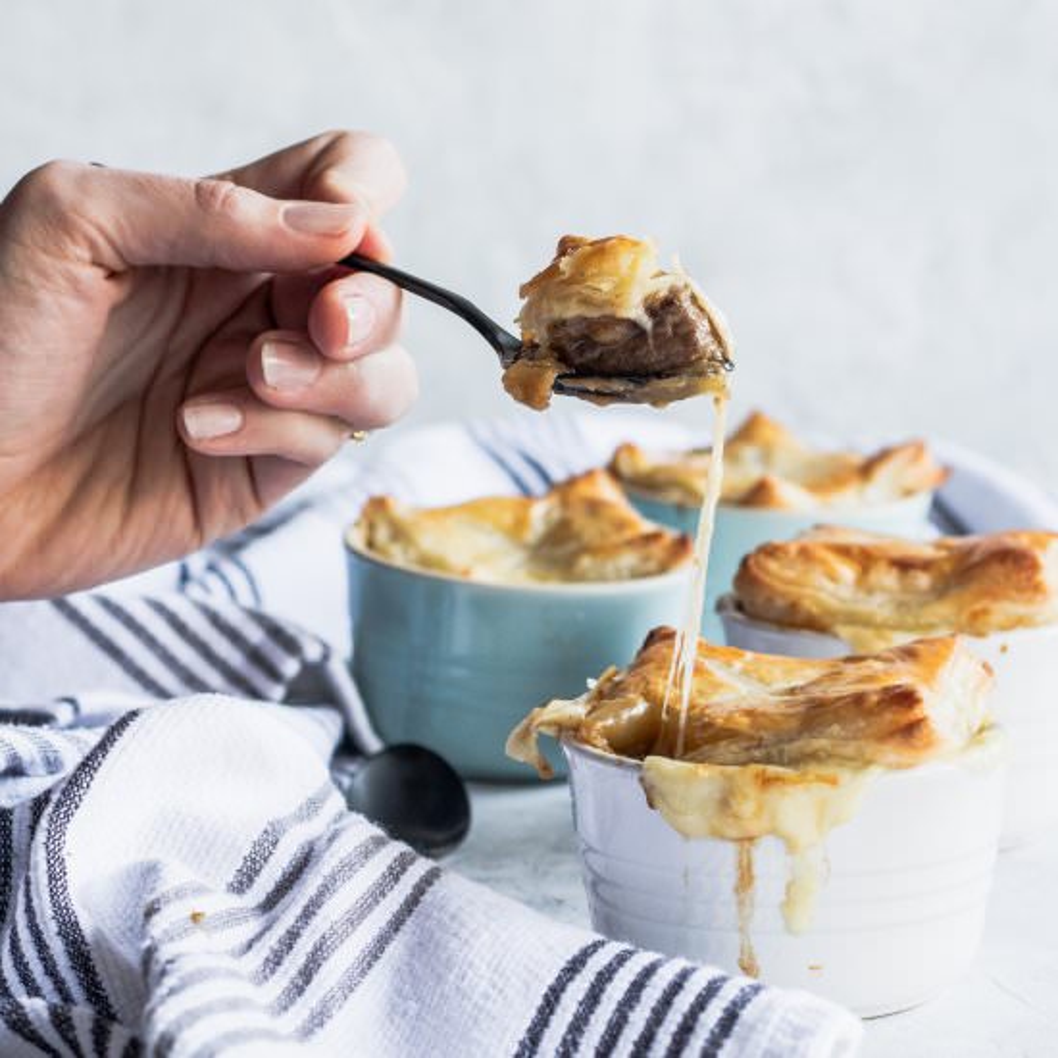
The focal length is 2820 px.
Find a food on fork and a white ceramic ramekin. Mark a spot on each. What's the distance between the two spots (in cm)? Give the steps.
Food on fork: pixel (616, 329), depth ≈ 67.2 cm
White ceramic ramekin: pixel (860, 895), depth ≈ 63.9 cm
Offset in the image plane ≈ 14.1 cm
Depth offset = 67.2 - 63.9 = 3.3 cm
Distance = sqrt(offset in the image plane^2 + depth offset^2) = sqrt(14.1^2 + 3.3^2) = 14.5 cm
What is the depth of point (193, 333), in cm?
81.9
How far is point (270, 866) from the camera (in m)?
0.662
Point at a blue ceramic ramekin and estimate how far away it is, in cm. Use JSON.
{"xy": [489, 651], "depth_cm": 81.3}
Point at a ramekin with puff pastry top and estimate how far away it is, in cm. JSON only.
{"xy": [789, 814], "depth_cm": 62.6}
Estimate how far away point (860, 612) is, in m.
0.767
